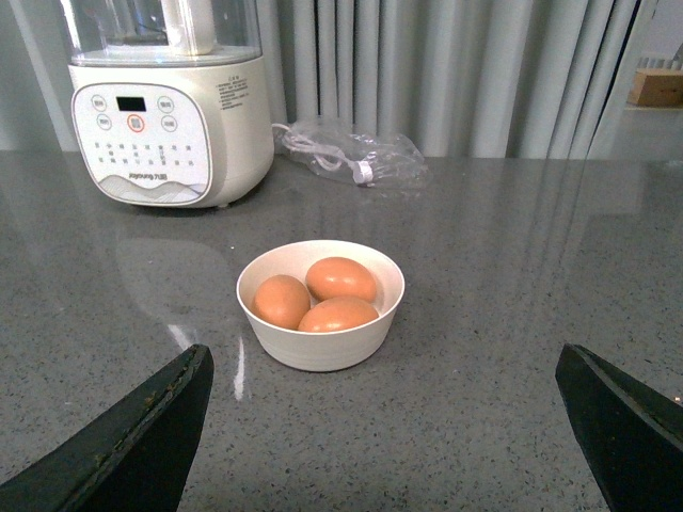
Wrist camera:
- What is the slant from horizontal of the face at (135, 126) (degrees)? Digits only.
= 90
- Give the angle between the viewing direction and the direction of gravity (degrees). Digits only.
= 61
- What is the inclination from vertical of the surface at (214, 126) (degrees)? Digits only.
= 1
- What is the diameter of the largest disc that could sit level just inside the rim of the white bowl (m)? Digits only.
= 0.110
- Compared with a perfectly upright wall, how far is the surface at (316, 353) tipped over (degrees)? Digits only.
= 16
